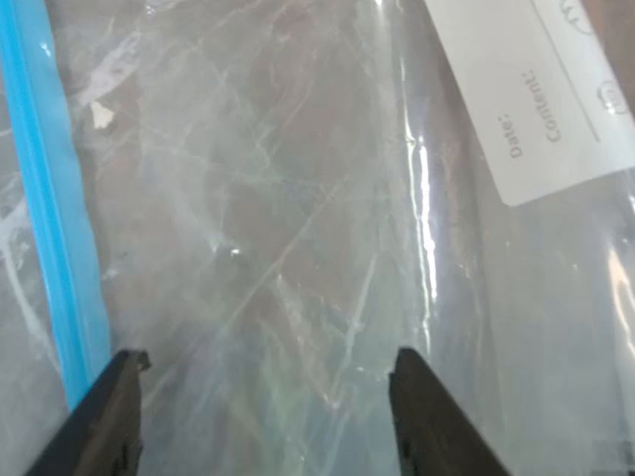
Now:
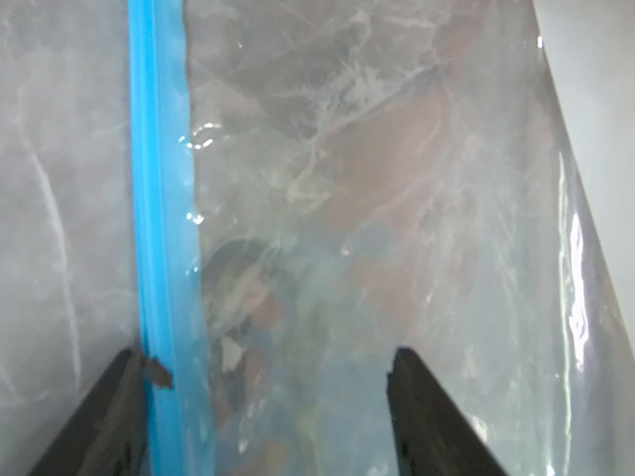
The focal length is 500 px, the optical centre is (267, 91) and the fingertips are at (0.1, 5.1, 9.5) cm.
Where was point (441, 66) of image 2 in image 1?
out of view
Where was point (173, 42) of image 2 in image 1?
out of view
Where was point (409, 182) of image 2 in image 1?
out of view
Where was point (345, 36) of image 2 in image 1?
out of view
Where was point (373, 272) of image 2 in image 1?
[232, 60]
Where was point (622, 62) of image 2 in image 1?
out of view
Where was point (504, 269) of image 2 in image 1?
[359, 65]
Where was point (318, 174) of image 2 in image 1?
out of view
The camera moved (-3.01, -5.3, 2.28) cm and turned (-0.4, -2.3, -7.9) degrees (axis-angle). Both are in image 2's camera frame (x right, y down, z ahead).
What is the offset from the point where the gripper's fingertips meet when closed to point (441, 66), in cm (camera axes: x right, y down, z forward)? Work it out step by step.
Match in image 1: out of view, so can't triangulate
Depth by eye ≈ 14.9 cm
Right of the camera = (x - centre x) * depth / focal length = (441 - 267) * 14.9 / 500 = 5.2 cm
Down from the camera = (y - centre y) * depth / focal length = (66 - 91) * 14.9 / 500 = -0.7 cm
From the fingertips = (right, down, depth) - fingertips = (5.2, -0.7, 14.9) - (0.1, 5.1, 9.5) = (5.1, -5.8, 5.4) cm
Between the fingers? no
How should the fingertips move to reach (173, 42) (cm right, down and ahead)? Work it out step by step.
Match in image 1: out of view, so can't triangulate
Depth by eye ≈ 11.3 cm
Right of the camera = (x - centre x) * depth / focal length = (173 - 267) * 11.3 / 500 = -2.1 cm
Down from the camera = (y - centre y) * depth / focal length = (42 - 91) * 11.3 / 500 = -1.1 cm
From the fingertips = (right, down, depth) - fingertips = (-2.1, -1.1, 11.3) - (0.1, 5.1, 9.5) = (-2.2, -6.2, 1.8) cm
Between the fingers? no
